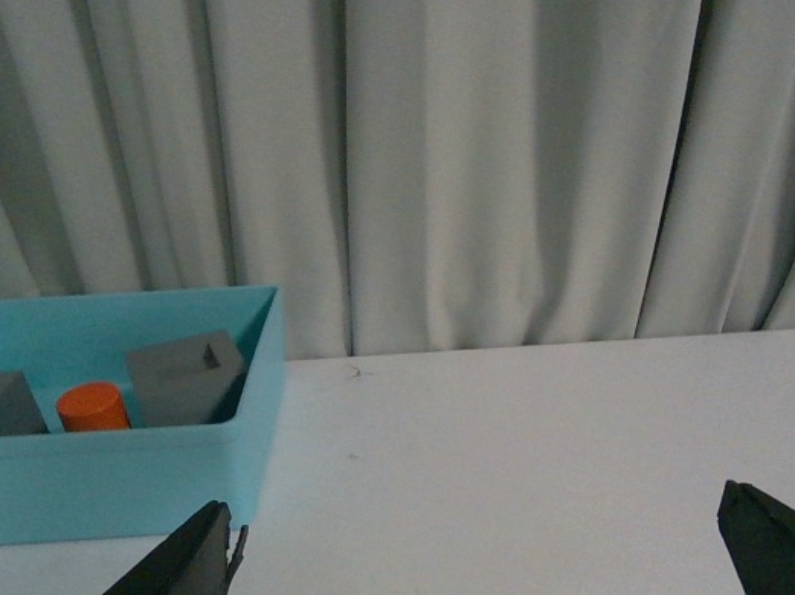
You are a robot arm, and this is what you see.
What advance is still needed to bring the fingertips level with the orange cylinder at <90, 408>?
Looks like 306 millimetres.
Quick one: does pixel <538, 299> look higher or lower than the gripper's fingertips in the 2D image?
Pixel <538, 299> is higher in the 2D image.
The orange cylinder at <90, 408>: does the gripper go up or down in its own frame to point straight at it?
Shift down.
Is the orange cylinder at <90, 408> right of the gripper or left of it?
left
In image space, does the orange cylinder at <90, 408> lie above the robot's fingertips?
Yes.
